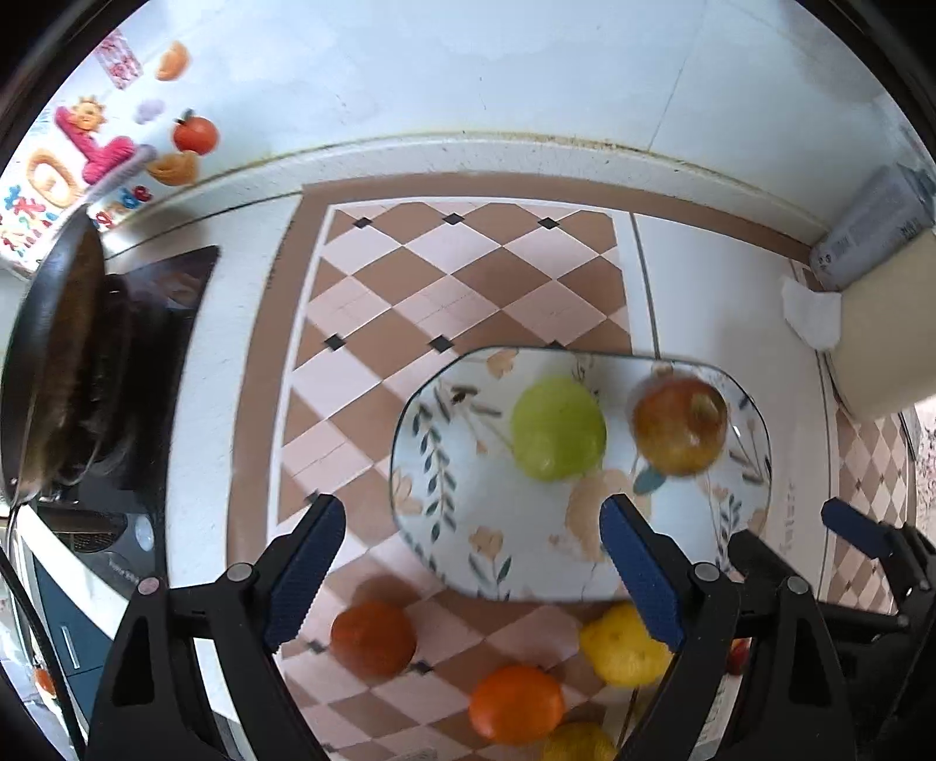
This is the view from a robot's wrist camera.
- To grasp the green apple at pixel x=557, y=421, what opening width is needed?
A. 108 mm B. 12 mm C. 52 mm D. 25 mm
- C
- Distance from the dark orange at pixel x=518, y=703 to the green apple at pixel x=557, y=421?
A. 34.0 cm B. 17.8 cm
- B
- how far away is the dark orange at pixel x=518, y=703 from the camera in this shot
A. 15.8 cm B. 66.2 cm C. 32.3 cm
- A
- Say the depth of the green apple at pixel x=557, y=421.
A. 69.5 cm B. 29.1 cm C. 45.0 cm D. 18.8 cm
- D
